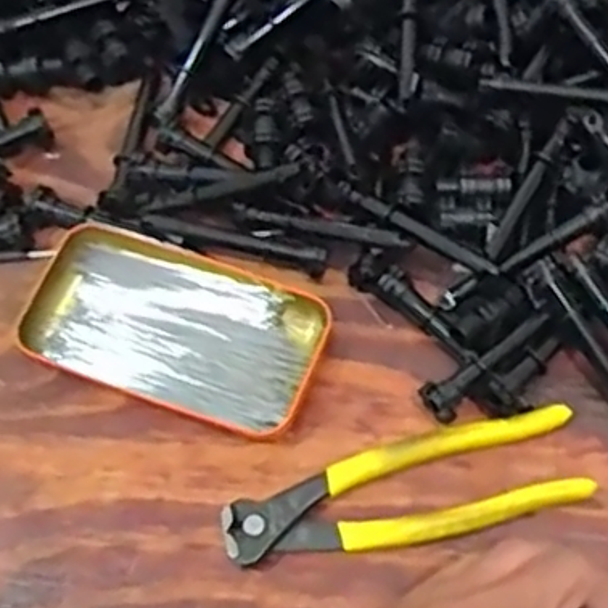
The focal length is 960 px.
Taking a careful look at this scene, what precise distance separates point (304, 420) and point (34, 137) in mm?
227

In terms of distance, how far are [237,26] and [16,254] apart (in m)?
0.172

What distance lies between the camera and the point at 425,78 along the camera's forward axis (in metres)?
0.501

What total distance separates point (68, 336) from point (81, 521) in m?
0.095

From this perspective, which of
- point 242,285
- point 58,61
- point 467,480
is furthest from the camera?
point 58,61

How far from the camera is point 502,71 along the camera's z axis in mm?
486

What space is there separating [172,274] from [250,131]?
9.2cm

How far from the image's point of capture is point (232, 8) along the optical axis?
21.21 inches

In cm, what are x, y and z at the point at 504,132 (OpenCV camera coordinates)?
(10.3, -8.8, 49.6)

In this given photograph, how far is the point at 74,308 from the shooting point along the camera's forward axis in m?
0.503

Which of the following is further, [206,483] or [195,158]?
[195,158]

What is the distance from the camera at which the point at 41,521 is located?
1.508 feet

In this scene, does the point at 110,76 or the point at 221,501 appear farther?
the point at 110,76

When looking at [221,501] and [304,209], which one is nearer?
[221,501]

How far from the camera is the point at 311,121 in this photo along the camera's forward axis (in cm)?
52.4

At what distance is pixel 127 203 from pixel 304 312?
113 millimetres

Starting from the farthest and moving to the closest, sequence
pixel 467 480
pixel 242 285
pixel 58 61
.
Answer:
pixel 58 61 > pixel 242 285 > pixel 467 480

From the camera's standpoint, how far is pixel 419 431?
455 millimetres

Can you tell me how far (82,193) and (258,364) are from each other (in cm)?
15.0

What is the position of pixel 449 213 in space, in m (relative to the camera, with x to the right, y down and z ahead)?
(0.074, -0.046, 0.486)

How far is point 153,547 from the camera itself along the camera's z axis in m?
0.450

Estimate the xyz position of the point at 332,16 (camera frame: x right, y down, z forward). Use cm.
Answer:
(1.6, -16.0, 54.7)

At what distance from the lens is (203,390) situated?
0.480 meters
